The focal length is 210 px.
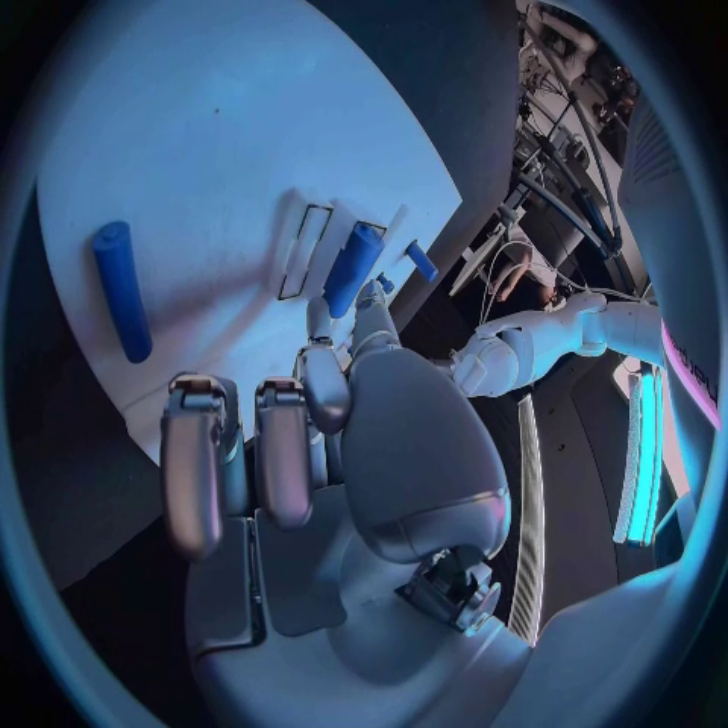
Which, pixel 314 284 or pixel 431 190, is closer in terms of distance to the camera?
pixel 314 284

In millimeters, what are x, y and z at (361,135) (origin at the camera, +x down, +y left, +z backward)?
(-100, -2, -86)

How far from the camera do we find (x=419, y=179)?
14.9 cm

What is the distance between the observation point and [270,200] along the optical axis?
8.2 centimetres

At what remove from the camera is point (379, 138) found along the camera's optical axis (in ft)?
0.31

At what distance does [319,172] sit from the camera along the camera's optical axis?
88mm

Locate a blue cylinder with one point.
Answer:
[122,290]

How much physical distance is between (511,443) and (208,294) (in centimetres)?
273.2

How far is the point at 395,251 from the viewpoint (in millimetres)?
213

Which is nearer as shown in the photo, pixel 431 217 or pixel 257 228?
pixel 257 228

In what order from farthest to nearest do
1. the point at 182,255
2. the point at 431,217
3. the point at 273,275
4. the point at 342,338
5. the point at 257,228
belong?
the point at 342,338, the point at 431,217, the point at 273,275, the point at 257,228, the point at 182,255

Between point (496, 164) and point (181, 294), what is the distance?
438 millimetres

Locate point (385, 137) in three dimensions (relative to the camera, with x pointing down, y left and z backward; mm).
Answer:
(-111, -17, -95)

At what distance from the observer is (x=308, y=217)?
3.62 inches

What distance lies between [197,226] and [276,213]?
0.132 ft

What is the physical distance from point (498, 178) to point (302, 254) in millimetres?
447

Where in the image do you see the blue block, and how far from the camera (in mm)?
[352,272], 130 mm

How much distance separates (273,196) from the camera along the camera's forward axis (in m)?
0.08

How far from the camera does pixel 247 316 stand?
0.13 metres
